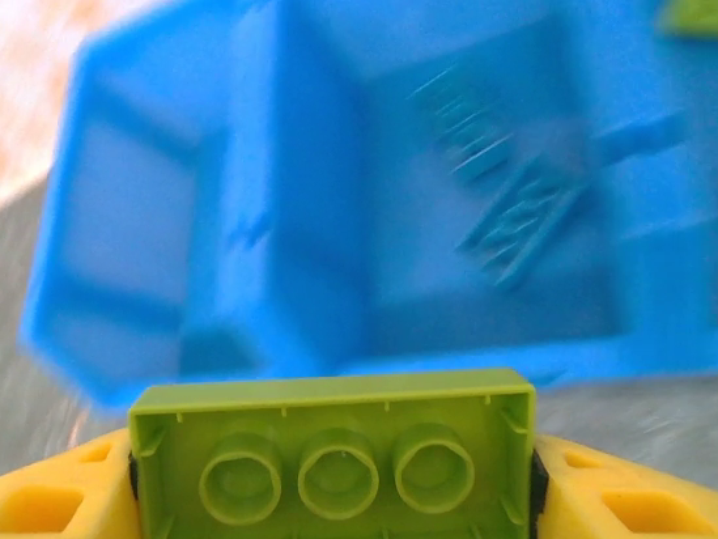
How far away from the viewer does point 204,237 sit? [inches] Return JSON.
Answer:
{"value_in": 15.1}
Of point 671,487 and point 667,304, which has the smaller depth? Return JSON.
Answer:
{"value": "point 671,487"}
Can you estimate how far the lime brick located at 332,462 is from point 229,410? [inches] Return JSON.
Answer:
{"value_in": 0.7}
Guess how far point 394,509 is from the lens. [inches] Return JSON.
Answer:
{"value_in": 3.3}
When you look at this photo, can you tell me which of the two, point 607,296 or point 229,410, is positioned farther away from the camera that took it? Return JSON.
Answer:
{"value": "point 607,296"}
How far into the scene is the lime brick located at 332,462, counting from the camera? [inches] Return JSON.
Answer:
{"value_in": 3.1}
